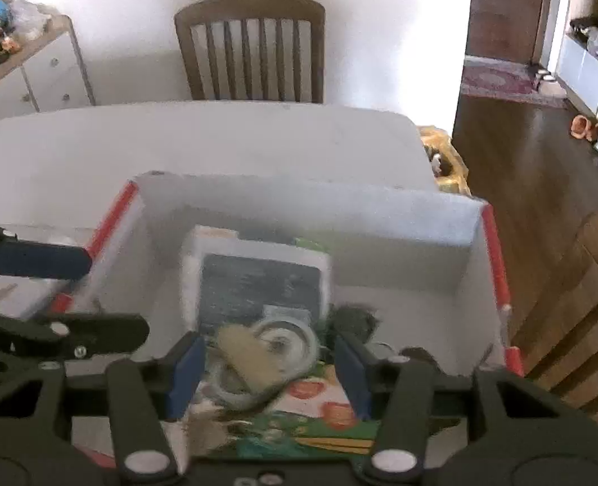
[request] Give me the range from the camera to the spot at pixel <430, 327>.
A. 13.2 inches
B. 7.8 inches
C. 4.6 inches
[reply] A
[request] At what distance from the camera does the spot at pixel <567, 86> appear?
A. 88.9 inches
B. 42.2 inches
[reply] A
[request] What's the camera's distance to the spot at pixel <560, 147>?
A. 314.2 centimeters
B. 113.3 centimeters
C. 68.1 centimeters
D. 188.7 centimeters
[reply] D
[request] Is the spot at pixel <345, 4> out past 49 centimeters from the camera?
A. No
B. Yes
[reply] B
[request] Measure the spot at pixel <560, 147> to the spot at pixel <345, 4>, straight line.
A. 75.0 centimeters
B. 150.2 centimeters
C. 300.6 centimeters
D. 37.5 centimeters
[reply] B
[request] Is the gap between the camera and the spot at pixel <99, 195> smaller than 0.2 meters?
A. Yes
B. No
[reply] B
